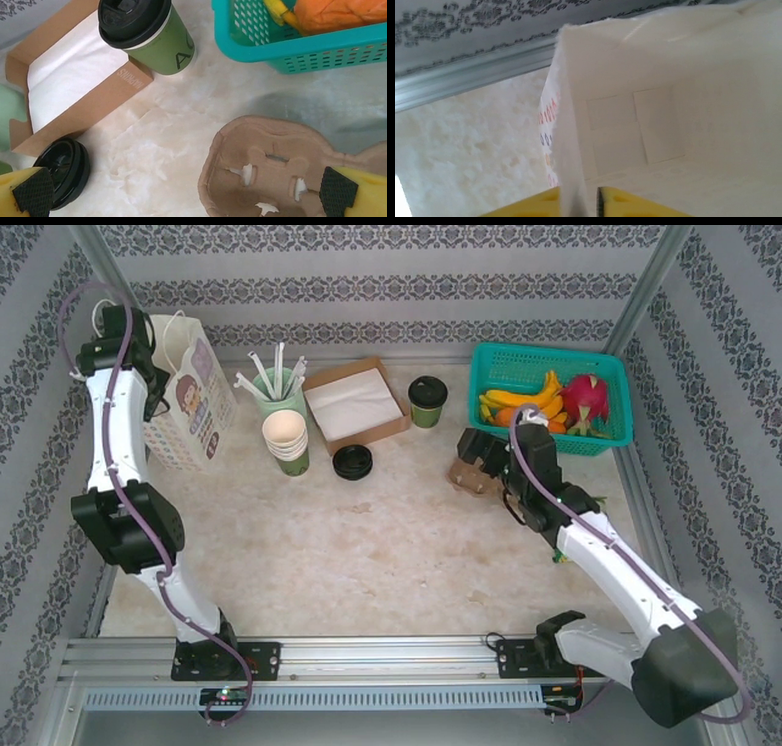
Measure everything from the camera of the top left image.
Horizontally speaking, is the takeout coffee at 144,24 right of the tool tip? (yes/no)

No.

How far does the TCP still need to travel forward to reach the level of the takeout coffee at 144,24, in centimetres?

20.1 centimetres in the pointing direction.

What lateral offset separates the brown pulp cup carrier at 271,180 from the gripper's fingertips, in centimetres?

Estimate: 8.1 centimetres right.

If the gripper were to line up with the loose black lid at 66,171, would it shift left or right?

Going by the photo, left.

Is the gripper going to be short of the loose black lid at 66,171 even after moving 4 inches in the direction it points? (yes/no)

Yes.

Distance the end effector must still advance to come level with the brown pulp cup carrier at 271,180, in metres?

Roughly 0.125 metres ahead of the tips.

